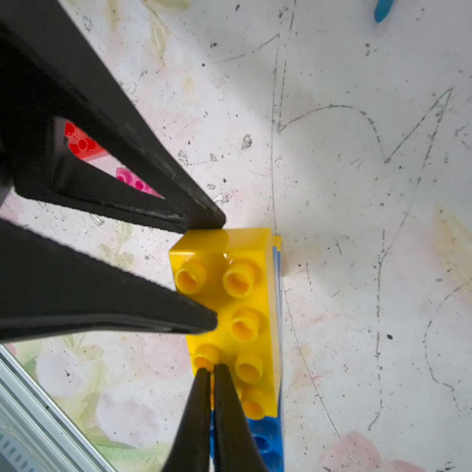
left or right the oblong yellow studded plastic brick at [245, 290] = right
